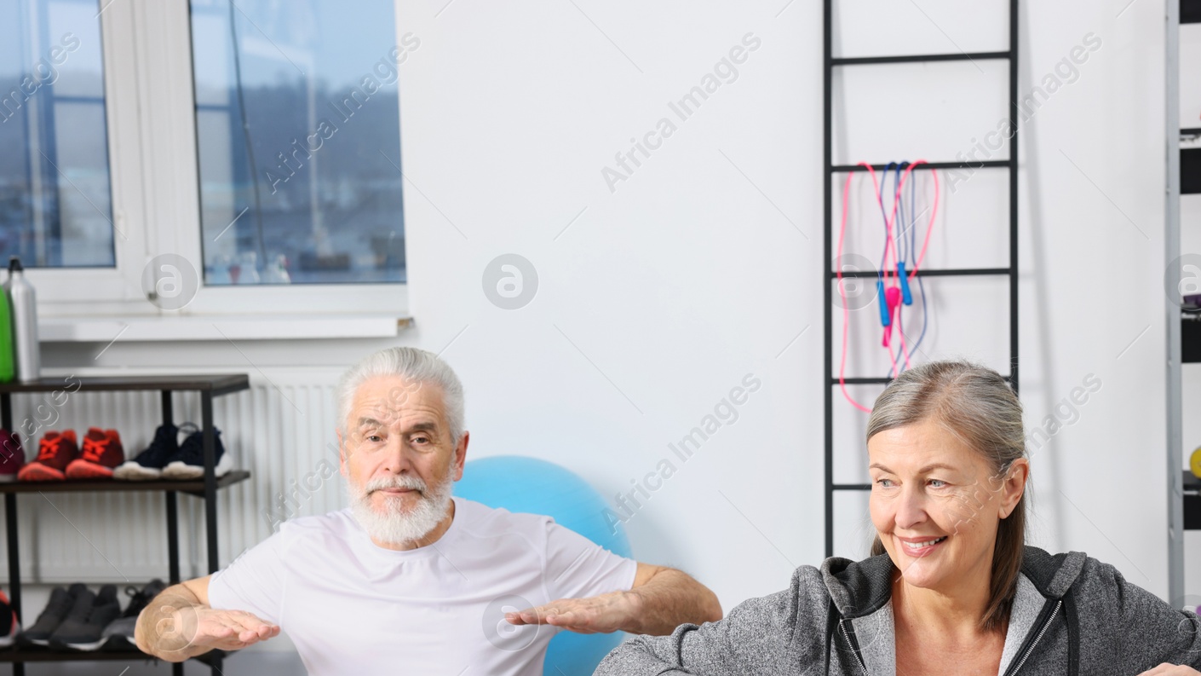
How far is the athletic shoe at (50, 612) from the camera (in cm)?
364.3
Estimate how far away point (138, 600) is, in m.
3.590
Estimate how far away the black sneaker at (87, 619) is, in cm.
365.0
